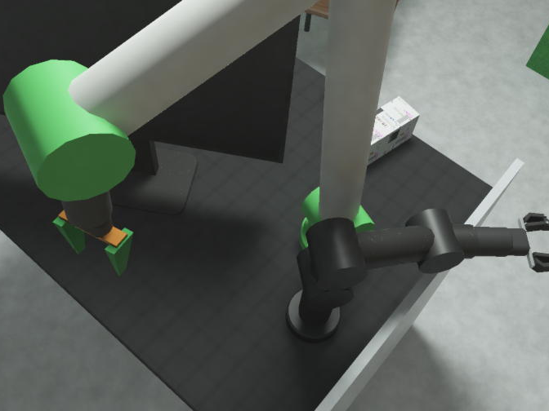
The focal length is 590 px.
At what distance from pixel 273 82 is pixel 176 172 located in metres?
0.42

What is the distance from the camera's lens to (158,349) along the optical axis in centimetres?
113.7

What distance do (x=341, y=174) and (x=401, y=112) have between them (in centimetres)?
47.0

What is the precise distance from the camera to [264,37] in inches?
24.94

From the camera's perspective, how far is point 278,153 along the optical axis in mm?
1180

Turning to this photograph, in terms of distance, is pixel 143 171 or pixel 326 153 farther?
pixel 143 171

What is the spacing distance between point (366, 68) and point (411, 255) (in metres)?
0.37

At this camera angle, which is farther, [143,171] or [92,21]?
[143,171]

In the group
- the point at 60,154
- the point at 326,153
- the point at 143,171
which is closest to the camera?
the point at 60,154

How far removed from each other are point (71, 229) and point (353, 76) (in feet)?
1.45

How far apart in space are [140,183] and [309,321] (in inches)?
19.46

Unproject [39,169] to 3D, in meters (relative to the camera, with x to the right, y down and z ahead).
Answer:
(-0.236, -0.037, 0.607)

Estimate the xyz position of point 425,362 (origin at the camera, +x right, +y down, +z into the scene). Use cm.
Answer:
(52.9, 55.2, 204.4)

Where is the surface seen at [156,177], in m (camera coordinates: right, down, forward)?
(-0.264, -0.063, 1.337)

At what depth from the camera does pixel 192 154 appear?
1.38 meters

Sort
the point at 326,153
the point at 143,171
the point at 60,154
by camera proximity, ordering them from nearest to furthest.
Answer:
the point at 60,154 → the point at 326,153 → the point at 143,171

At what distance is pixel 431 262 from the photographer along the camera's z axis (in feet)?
3.39

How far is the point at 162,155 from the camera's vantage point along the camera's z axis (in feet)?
4.50

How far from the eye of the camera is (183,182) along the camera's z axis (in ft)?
4.38

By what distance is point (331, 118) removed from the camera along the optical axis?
87.7cm

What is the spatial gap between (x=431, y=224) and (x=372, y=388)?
1116 mm

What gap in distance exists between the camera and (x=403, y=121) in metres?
1.37
